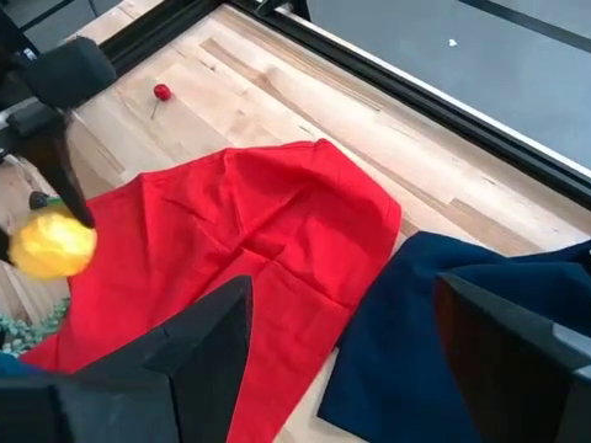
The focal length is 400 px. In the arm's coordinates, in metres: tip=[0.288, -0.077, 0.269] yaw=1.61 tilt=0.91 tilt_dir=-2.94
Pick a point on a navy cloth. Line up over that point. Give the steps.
Navy cloth: at (392, 400)
Going straight down, the gripper lands at: (388, 404)
Offset right in the image ≈ 0.004 m
Offset up in the image ≈ 0.003 m
Image right, in the arm's axes = (cos(yaw), sin(yaw)) = (cos(1.61), sin(1.61)) = (-0.039, 0.999)
Image up, in the arm's axes = (-sin(yaw), cos(yaw)) = (-0.999, -0.039)
Move = offset right × image right + offset up × image up = 0.004 × (-0.039, 0.999) + 0.003 × (-0.999, -0.039) = (-0.003, 0.004) m
Goal = tip + move = (0.288, -0.077) + (-0.003, 0.004) = (0.285, -0.073) m
Distance to move = √((-0.003)² + 0.004²) = 0.005 m
Lined up before the move (within 0.02 m)? 0.005 < 0.02, so yes
